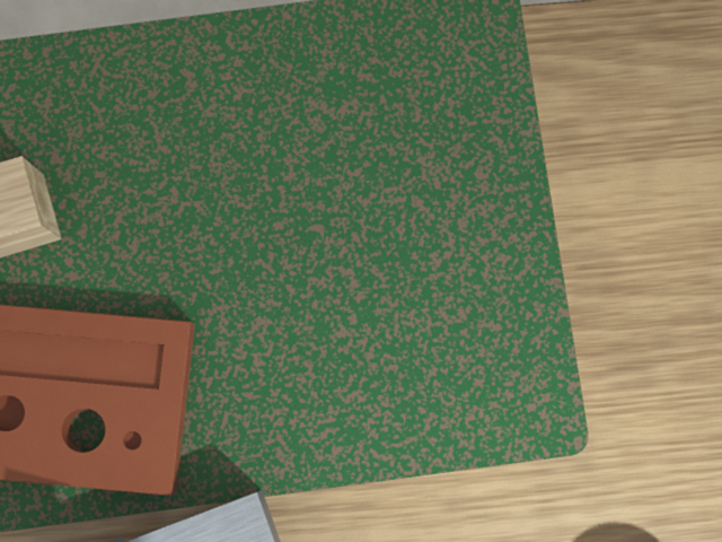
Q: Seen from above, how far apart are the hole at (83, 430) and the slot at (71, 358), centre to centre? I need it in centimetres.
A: 4.2
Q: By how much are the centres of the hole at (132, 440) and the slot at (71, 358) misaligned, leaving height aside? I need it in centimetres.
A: 5.9
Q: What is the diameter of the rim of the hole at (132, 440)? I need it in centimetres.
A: 1.1
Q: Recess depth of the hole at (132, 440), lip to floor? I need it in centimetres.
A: 0.6
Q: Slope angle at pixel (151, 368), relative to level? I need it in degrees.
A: 0
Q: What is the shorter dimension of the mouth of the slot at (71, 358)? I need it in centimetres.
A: 2.6
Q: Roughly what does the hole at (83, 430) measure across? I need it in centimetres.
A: 2.5
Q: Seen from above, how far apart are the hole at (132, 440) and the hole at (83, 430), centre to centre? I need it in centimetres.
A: 2.9
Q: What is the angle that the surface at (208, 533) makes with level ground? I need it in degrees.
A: 0
